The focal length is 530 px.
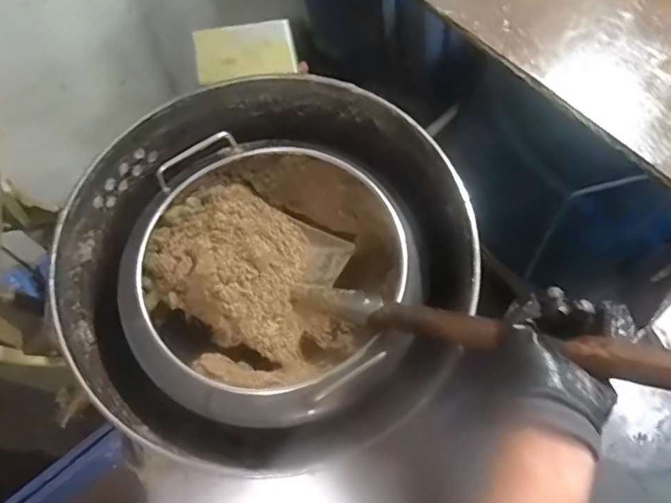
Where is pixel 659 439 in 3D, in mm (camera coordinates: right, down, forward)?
(774, 449, 1281)

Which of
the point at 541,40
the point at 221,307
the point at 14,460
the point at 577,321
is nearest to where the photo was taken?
the point at 577,321

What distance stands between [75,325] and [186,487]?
229mm

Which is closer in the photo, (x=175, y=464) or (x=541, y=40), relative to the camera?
(x=175, y=464)

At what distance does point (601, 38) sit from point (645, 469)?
104.3cm

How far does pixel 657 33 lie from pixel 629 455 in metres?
0.989

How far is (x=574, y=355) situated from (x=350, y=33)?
3.013 feet

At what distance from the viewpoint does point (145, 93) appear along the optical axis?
1208 millimetres

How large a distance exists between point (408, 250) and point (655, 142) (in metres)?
0.319

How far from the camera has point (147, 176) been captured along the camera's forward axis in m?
0.731

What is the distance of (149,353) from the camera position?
0.607m

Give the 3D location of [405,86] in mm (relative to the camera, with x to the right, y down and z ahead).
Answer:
(148, -348, 1126)

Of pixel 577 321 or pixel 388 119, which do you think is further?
pixel 388 119

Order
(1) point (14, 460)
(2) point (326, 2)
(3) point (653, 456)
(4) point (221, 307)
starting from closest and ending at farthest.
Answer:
1. (4) point (221, 307)
2. (2) point (326, 2)
3. (3) point (653, 456)
4. (1) point (14, 460)

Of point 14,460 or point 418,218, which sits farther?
point 14,460

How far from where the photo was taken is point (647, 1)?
2.393 ft

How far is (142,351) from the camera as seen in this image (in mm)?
614

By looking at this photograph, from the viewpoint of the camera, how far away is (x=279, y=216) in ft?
2.408

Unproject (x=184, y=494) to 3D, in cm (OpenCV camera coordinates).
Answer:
(-15.1, 24.2, 52.4)

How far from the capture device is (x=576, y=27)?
699mm

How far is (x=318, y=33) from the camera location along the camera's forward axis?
1.271m

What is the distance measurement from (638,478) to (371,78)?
111.4 cm

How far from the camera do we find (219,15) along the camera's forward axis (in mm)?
1191
